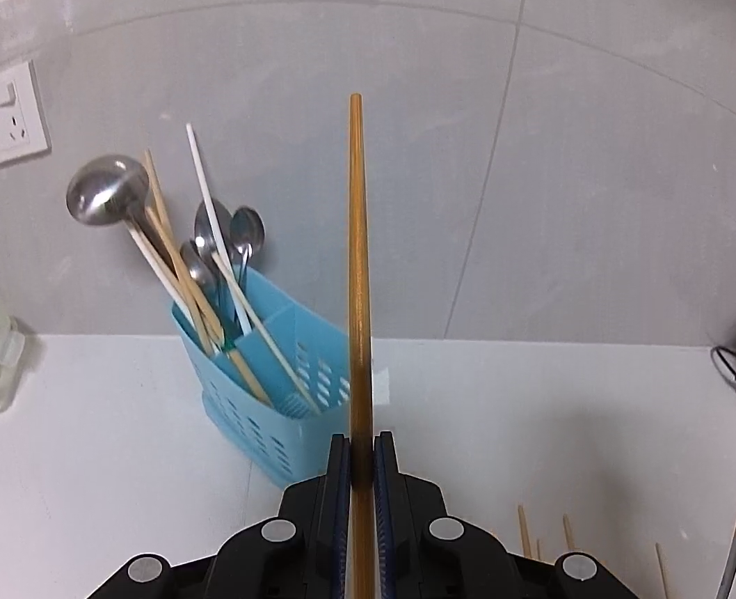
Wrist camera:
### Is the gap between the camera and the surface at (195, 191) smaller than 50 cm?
yes

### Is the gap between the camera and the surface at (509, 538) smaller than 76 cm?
yes

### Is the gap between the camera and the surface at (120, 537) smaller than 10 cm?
no

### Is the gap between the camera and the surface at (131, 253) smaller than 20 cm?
no

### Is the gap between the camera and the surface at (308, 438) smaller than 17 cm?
no

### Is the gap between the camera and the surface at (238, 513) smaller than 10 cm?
no

